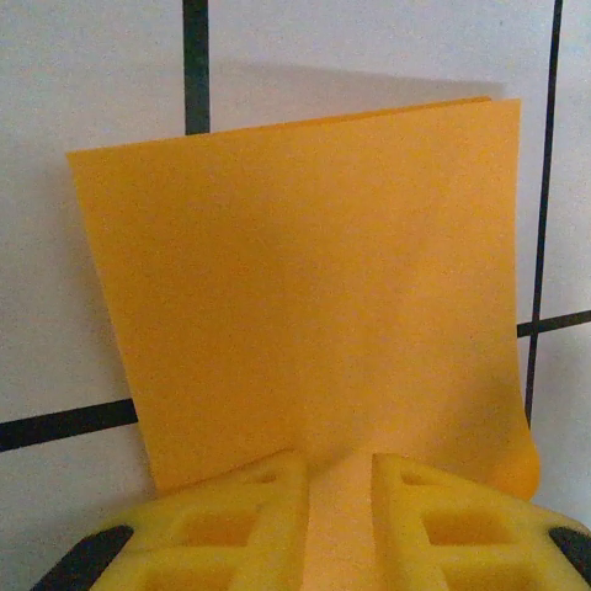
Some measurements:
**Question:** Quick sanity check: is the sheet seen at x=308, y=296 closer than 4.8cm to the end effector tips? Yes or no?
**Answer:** Yes.

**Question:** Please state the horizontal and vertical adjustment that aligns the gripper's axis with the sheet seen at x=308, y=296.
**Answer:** Left: 0.5cm; up: 3.3cm.

